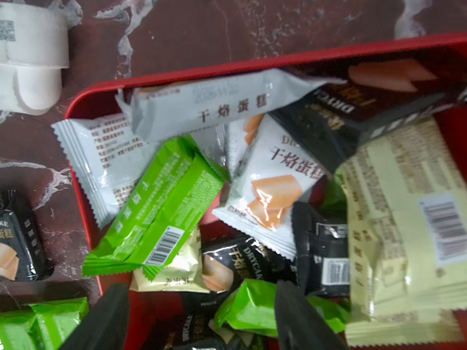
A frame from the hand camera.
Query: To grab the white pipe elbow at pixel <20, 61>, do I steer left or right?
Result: left
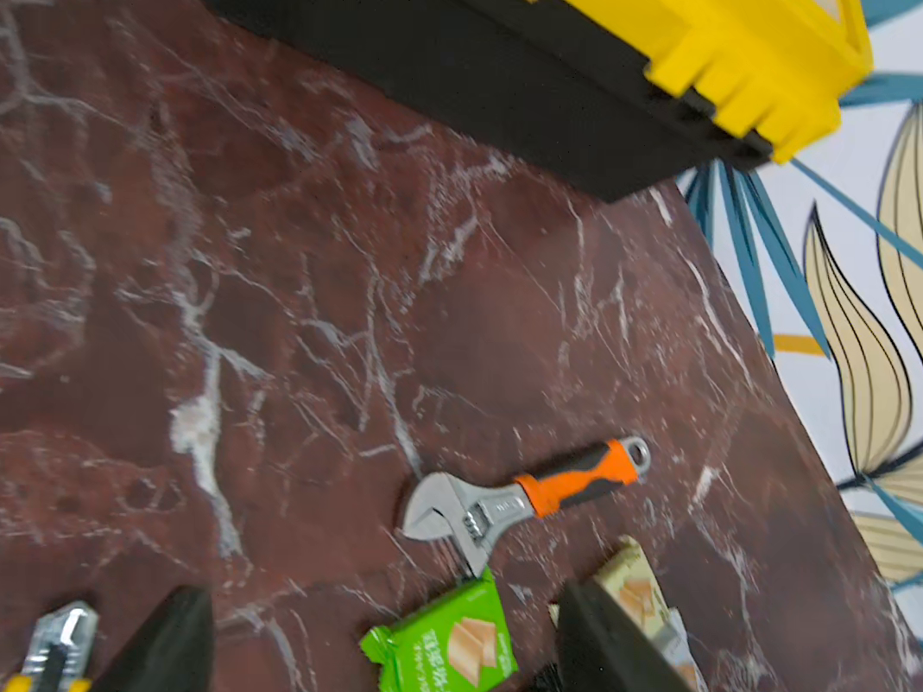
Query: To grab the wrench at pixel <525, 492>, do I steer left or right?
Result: right
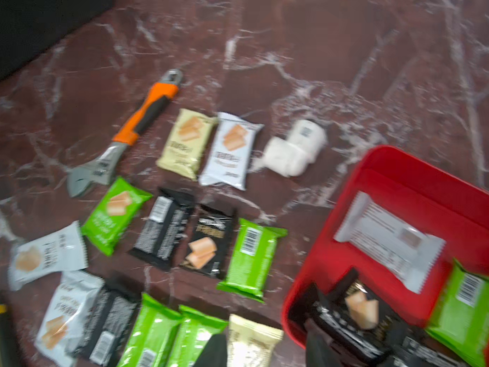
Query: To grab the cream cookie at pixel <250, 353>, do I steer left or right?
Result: left
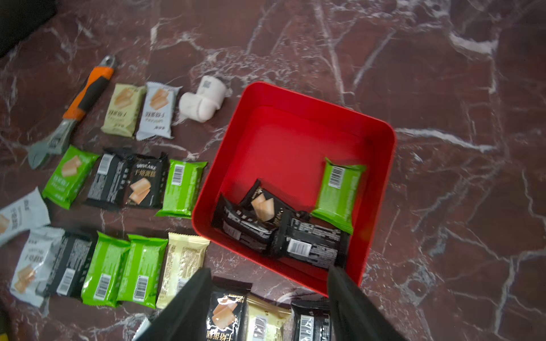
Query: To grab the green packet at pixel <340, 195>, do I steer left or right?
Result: right
